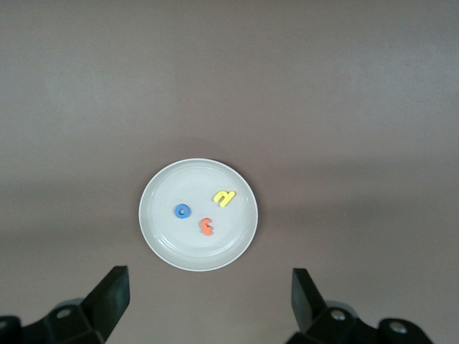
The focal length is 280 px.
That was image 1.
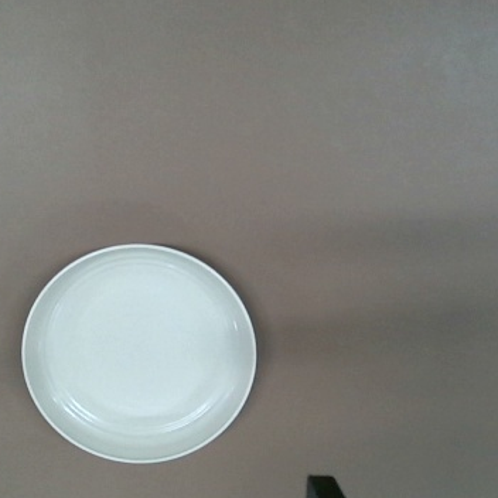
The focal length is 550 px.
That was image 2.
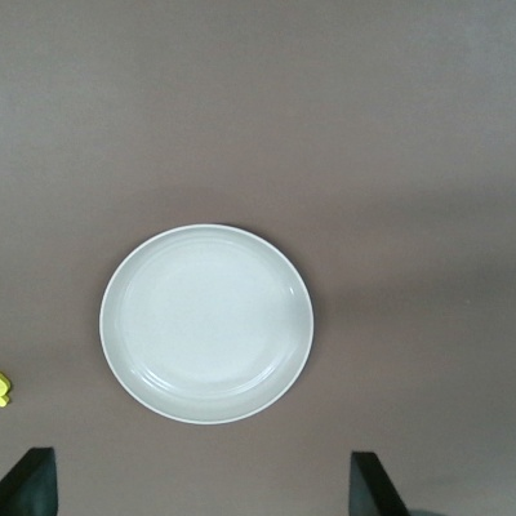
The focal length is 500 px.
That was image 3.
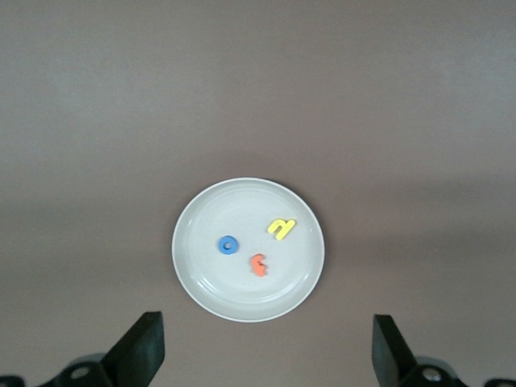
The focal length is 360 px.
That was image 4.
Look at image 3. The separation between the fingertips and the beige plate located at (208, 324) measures 32.2 cm.
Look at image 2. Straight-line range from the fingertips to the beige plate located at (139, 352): 32.1 cm.
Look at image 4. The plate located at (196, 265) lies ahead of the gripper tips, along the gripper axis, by 31.6 cm.
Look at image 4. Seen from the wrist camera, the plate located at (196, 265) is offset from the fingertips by 12.1 cm to the left.
